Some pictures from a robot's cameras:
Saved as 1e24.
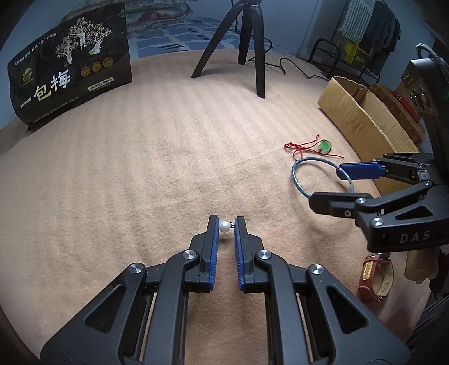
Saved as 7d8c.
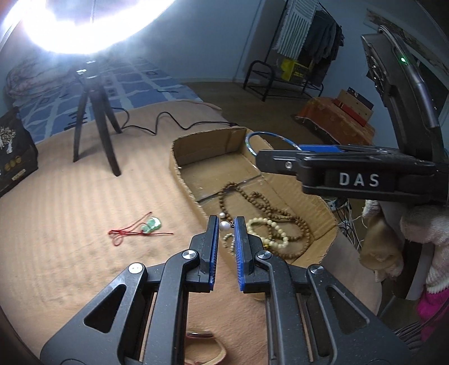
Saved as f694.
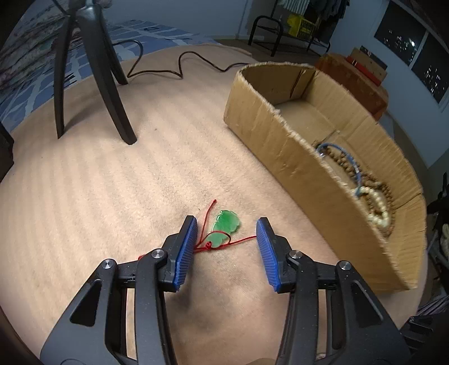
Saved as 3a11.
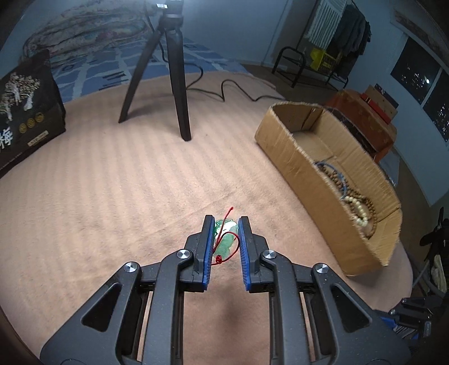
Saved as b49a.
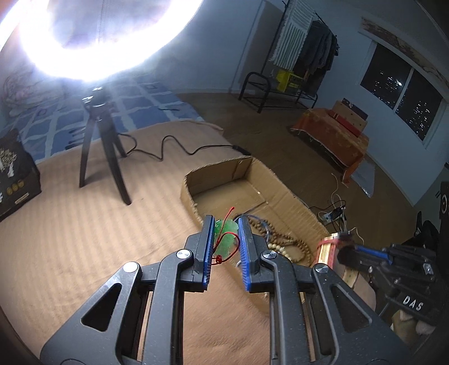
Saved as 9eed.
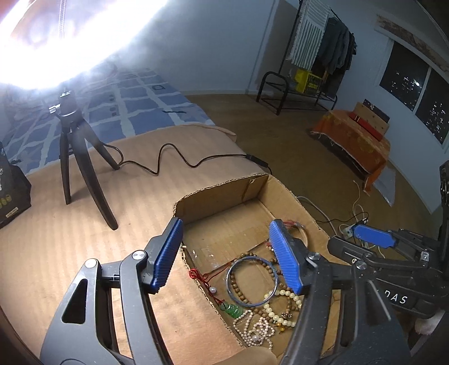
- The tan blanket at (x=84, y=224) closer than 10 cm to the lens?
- No
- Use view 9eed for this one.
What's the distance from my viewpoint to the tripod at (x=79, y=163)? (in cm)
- The camera is separated from the tripod at (x=79, y=163) by 16.5 cm.
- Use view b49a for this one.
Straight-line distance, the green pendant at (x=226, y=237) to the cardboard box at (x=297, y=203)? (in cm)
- The Euclidean distance from the green pendant at (x=226, y=237) to the cardboard box at (x=297, y=203) measures 23.1 cm.
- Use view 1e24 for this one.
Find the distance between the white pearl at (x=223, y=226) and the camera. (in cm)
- The estimated depth of the white pearl at (x=223, y=226) from the camera is 12.1 cm.
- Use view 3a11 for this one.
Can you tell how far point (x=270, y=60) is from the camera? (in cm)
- Seen from the camera, point (x=270, y=60) lies at a depth of 168.6 cm.
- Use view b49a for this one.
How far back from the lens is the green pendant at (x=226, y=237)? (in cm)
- The camera sees the green pendant at (x=226, y=237) at a depth of 11.6 cm.
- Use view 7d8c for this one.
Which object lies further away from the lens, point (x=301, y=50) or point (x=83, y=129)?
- Of point (x=301, y=50) and point (x=83, y=129), the one farther from the camera is point (x=301, y=50).
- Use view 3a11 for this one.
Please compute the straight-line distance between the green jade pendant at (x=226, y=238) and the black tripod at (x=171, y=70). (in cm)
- The estimated distance from the black tripod at (x=171, y=70) to the green jade pendant at (x=226, y=238) is 20.5 cm.
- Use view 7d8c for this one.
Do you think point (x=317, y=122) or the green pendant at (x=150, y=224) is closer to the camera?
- Of the two, point (x=317, y=122) and the green pendant at (x=150, y=224), the one nearest the camera is the green pendant at (x=150, y=224).
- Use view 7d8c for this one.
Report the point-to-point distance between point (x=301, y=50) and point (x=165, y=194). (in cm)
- The actual distance between point (x=301, y=50) and point (x=165, y=194) is close to 234.5 cm.
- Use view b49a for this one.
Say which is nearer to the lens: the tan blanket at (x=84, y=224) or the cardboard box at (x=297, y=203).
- Of the cardboard box at (x=297, y=203) and the tan blanket at (x=84, y=224), the one nearer the lens is the tan blanket.
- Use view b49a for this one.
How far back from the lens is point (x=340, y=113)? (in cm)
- From where the picture was taken, point (x=340, y=113) is about 138.0 cm away.
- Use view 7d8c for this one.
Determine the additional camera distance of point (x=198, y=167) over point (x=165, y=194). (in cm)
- Taking point (x=165, y=194) as the reference, point (x=198, y=167) is farther away by 4.5 cm.
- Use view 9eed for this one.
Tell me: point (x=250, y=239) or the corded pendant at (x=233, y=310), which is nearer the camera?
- Point (x=250, y=239) and the corded pendant at (x=233, y=310) differ in depth, and the closer of them is the corded pendant at (x=233, y=310).
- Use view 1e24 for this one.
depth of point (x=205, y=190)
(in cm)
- In camera coordinates, point (x=205, y=190) has a depth of 14.6 cm.
